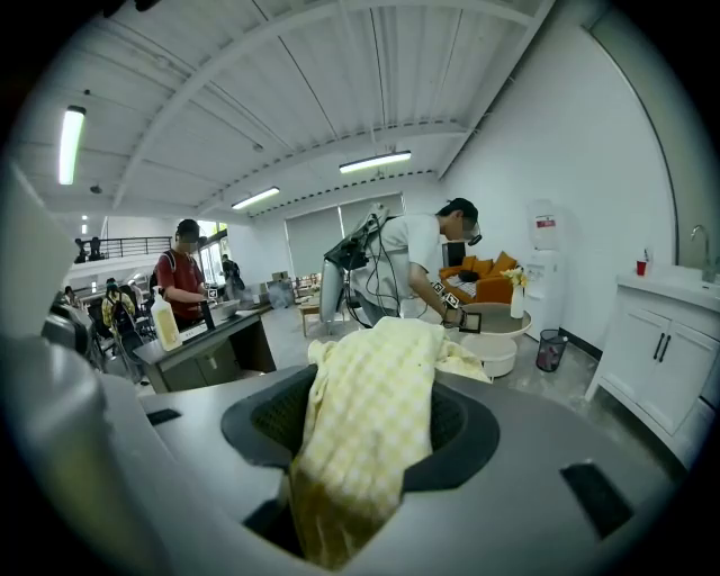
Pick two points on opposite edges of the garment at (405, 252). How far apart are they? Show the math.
Actual size ≈ 54.0 cm
Edge pixels: (368, 301), (434, 216)
Size in the image = √((434 − 368)² + (301 − 216)²) = 108 px
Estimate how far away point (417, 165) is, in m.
3.266
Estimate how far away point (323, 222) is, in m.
4.460
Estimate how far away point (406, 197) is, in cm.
389.2
